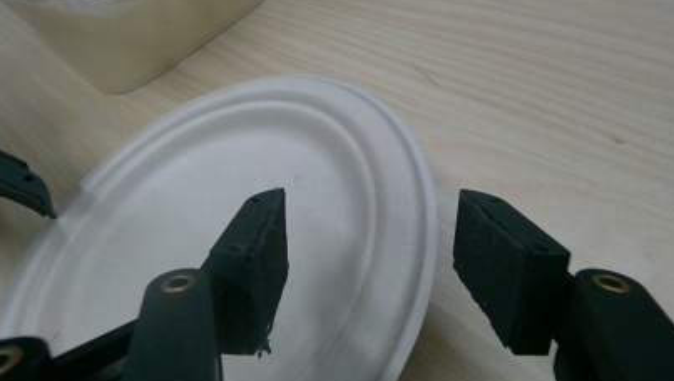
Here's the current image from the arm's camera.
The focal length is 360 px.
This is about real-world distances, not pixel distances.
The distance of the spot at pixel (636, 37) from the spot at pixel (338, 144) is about sixteen centimetres.
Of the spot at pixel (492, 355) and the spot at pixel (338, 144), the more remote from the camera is the spot at pixel (338, 144).
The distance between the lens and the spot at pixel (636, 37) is eighteen centimetres.
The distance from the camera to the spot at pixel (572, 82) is seventeen centimetres.
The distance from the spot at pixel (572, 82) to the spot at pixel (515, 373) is fourteen centimetres.
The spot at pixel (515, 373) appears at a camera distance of eleven centimetres.
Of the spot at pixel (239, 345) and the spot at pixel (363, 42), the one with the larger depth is the spot at pixel (363, 42).
